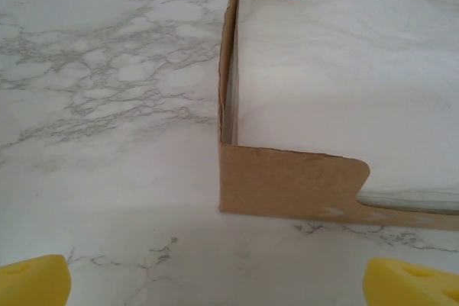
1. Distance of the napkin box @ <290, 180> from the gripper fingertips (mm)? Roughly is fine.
~57 millimetres
